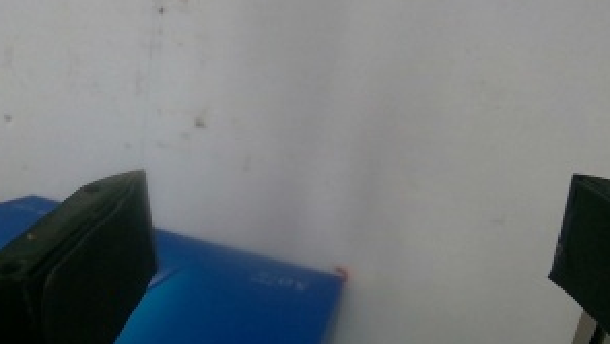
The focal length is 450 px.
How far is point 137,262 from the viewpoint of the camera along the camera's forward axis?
89mm

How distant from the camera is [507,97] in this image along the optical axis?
251mm

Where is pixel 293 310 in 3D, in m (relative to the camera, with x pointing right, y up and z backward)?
(-0.006, -0.076, -0.244)

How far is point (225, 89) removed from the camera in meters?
0.287

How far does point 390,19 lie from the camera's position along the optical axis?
10.14 inches

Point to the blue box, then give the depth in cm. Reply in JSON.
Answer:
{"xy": [225, 340], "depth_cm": 21.0}

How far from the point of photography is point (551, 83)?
0.245m

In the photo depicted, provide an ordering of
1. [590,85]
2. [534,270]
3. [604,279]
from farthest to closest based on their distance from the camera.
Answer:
1. [534,270]
2. [590,85]
3. [604,279]

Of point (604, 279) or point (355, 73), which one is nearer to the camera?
point (604, 279)

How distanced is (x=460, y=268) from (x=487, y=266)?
0.052ft

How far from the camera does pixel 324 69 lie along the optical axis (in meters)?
0.271

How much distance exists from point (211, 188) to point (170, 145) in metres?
0.041

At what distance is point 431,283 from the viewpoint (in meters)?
0.280

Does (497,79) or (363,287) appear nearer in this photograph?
(497,79)

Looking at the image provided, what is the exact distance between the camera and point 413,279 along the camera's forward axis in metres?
0.282

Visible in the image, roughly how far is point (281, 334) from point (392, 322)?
0.099 meters

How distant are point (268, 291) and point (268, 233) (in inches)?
1.90

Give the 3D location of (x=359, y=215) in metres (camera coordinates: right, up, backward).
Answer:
(0.035, -0.027, -0.282)
